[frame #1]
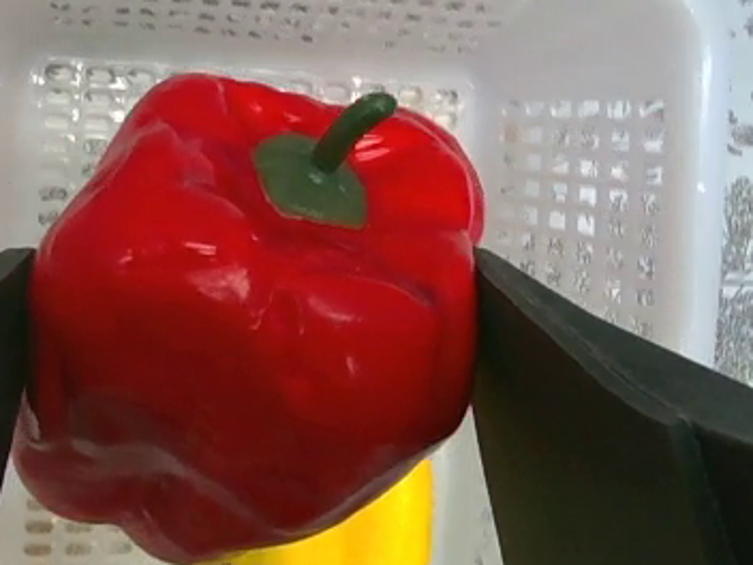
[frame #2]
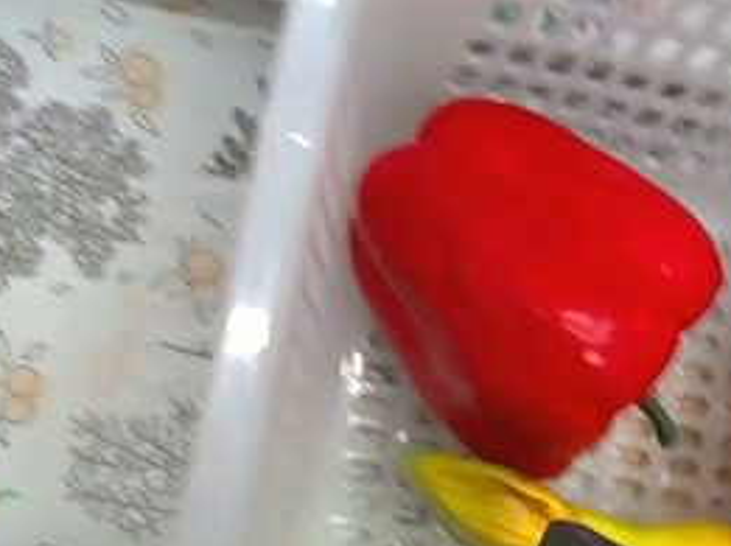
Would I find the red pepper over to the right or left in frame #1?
left

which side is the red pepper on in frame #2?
right

